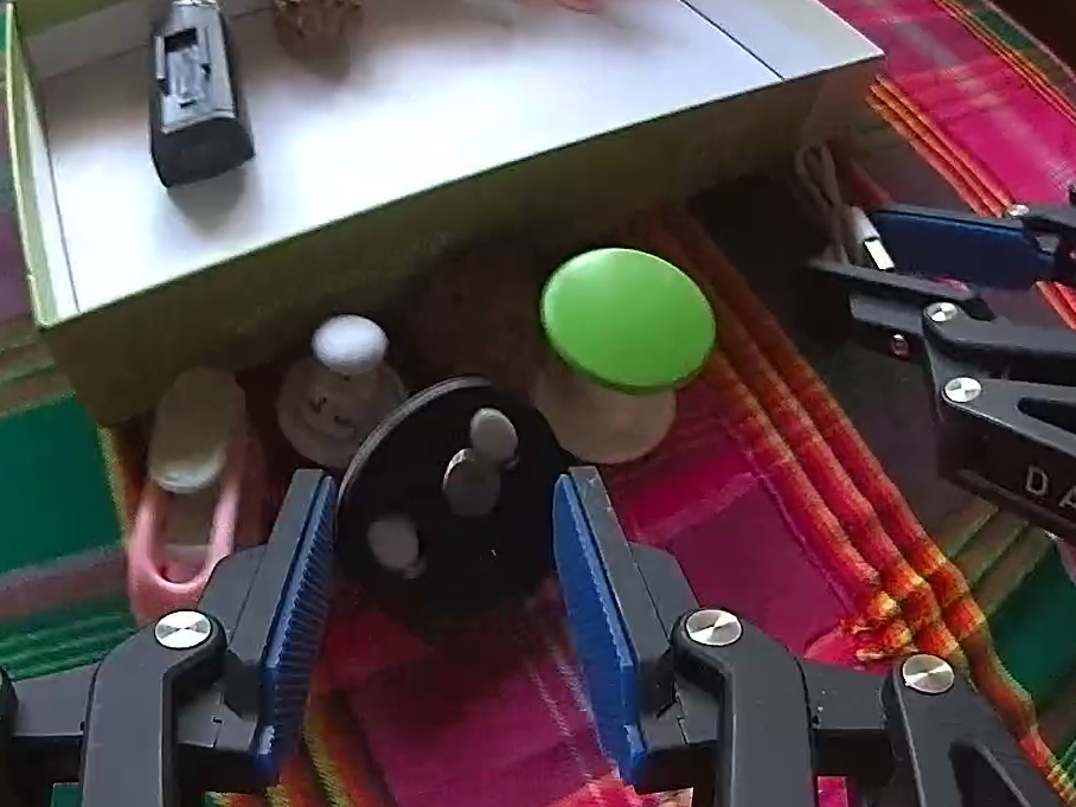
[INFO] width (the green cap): 3.3 cm.
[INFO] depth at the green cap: 13.3 cm.
